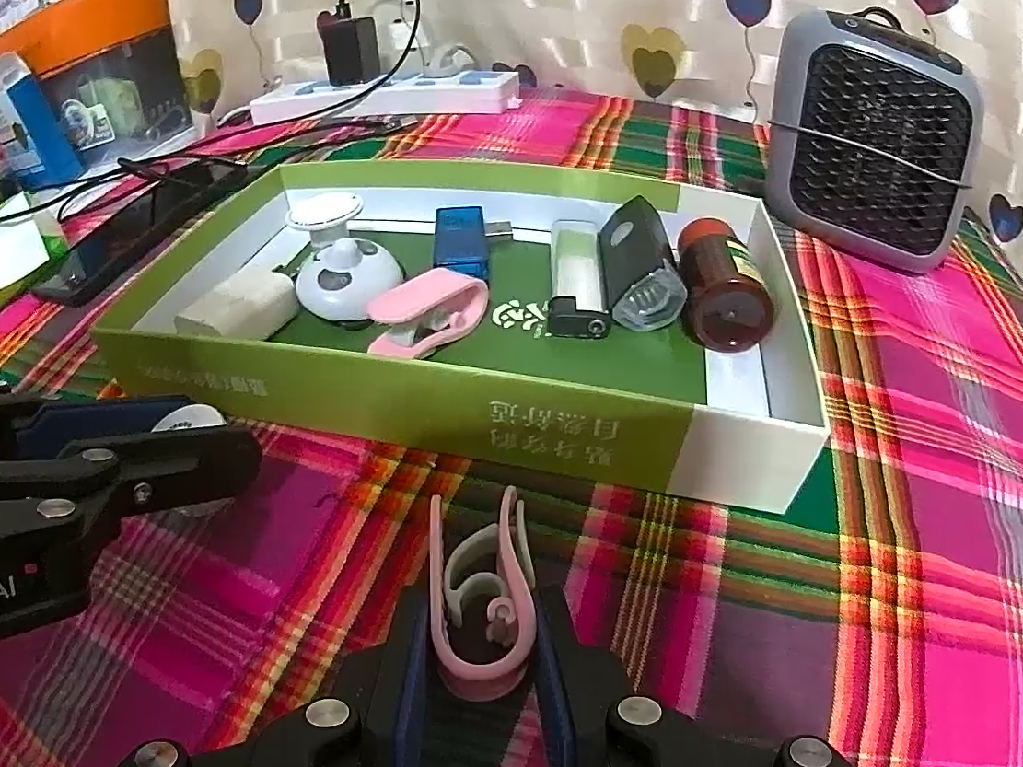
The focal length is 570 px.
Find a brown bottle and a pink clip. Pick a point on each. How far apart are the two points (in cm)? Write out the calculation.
Brown bottle: at (732, 310), depth ≈ 17.5 cm
Pink clip: at (445, 302), depth ≈ 18.9 cm
Gap across the image ≈ 9.8 cm
Depth gap = 18.9 - 17.5 = 1.4 cm
Straight-line distance = √(gap across the image² + depth gap²) = √(9.8² + 1.4²) = 9.9 cm
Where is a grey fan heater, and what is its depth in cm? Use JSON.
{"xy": [875, 123], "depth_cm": 18.8}
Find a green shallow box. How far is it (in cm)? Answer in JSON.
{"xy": [640, 411], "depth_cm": 13.2}
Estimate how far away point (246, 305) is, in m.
0.191
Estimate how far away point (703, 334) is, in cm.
18.5
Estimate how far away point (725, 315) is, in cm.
17.7
